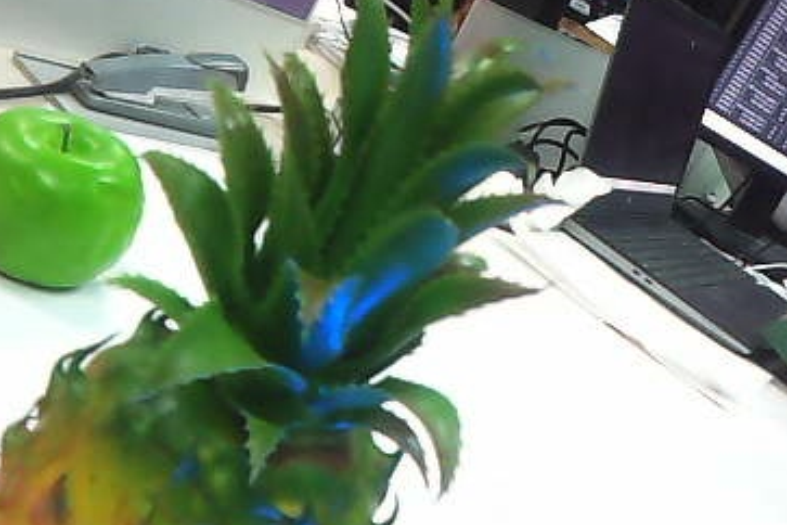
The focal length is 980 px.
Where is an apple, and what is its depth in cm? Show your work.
Position in the image: (46, 181)
Endpoints: (28, 282), (69, 116)
Size in pixels = sqrt((69 - 28)^2 + (282 - 116)^2) = 171 px
True size ≈ 8.0 cm
Depth = focal length * true size / size in pixels = 980 * 8.0 / 171 = 45.8 cm
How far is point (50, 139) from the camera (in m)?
0.441
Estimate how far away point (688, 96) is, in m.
1.230
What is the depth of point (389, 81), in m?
0.201
